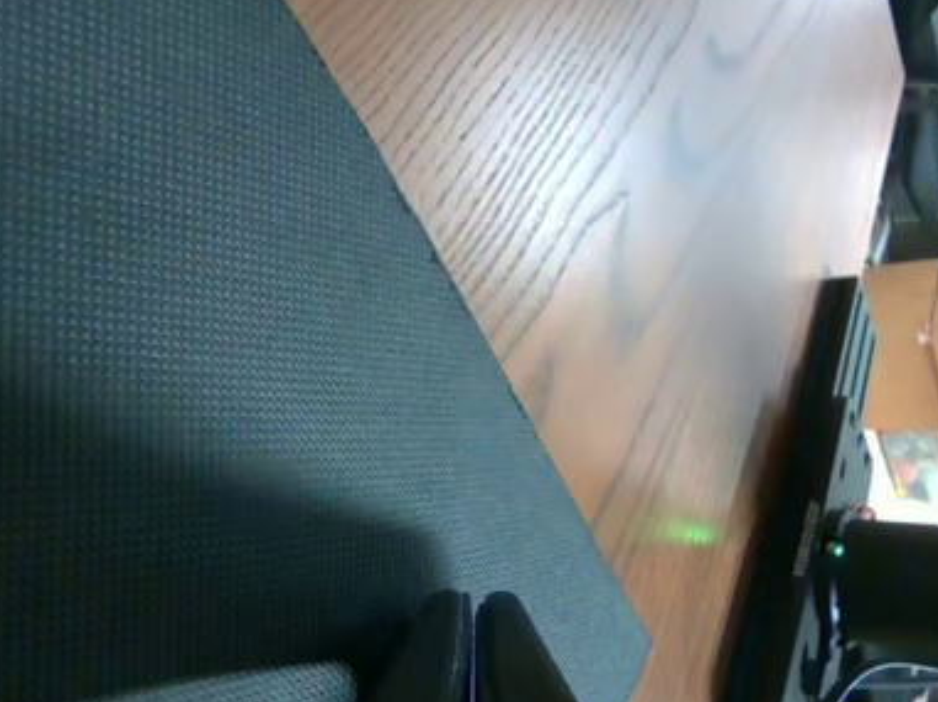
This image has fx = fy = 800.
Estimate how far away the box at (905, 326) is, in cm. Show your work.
True size ≈ 68.7 cm
Edges: (905, 264), (905, 429)
Size in pixels = 429 - 264 = 165 px
Distance = focal length * true size / size in pixels = 800 * 68.7 / 165 = 333.1 cm
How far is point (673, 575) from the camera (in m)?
0.340
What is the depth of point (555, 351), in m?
0.275
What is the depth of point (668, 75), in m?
0.353
